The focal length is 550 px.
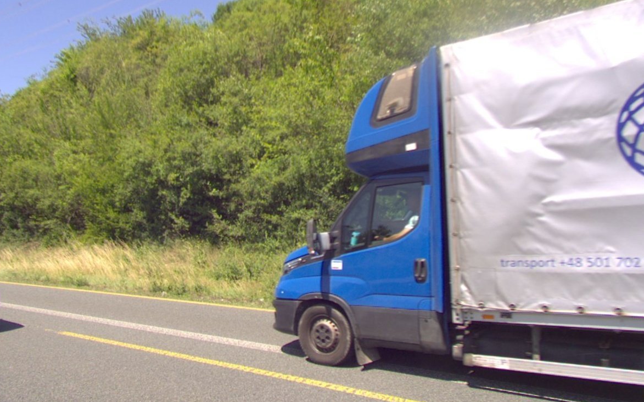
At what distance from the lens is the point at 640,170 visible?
14.6 ft

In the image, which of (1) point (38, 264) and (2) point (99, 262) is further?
(2) point (99, 262)

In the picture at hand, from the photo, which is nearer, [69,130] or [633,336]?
[633,336]

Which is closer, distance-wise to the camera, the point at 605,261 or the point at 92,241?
the point at 605,261

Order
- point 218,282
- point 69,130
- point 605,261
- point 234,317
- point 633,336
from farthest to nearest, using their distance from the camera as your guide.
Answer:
point 69,130 → point 218,282 → point 234,317 → point 633,336 → point 605,261

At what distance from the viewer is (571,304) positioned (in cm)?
481

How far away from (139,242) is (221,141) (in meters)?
4.83

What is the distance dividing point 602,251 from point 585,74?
53.6 inches

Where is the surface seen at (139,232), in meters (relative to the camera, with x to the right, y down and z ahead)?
(-6.45, 1.07, 18.54)

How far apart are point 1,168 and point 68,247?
6.67 metres

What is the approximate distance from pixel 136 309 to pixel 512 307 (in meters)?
7.86

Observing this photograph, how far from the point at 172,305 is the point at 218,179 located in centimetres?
635

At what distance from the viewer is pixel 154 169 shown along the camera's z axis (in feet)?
57.6

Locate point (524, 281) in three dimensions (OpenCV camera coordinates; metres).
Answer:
(1.69, 0.67, 4.98)

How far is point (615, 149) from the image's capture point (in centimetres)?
471

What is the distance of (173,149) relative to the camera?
16.5 meters

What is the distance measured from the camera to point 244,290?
12.1m

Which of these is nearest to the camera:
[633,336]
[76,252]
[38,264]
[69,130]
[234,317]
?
[633,336]

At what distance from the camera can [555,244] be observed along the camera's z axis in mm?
4883

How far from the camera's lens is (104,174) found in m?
18.9

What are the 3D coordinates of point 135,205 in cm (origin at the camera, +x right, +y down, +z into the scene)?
(-647, 16, 1825)

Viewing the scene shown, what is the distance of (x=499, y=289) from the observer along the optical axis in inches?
201

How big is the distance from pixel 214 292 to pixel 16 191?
15060mm
